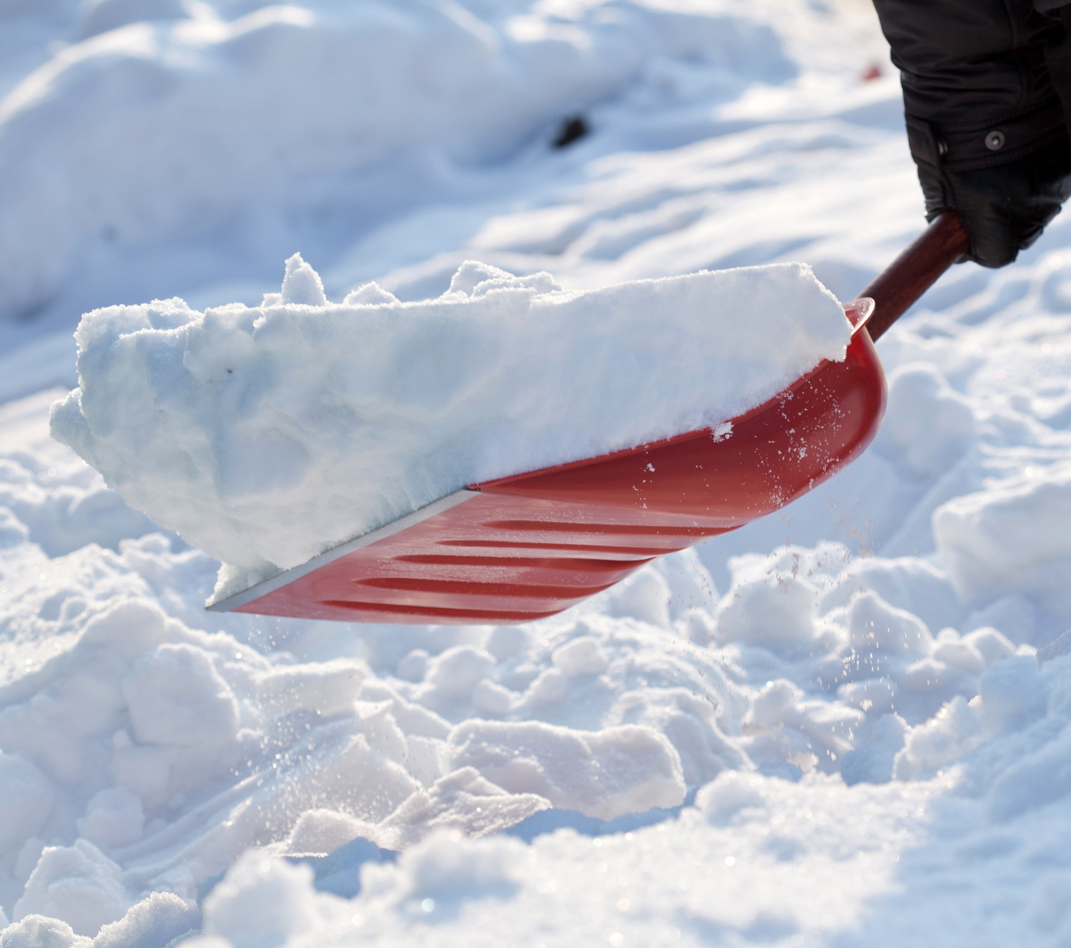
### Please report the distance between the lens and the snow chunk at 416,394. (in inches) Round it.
Roughly 37 in.

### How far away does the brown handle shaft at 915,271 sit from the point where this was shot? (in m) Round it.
Roughly 1.17 m.

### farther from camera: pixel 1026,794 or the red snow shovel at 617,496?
The red snow shovel at 617,496.

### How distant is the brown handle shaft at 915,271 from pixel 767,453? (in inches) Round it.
Roughly 10 in.

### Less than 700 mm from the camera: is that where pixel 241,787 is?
No.

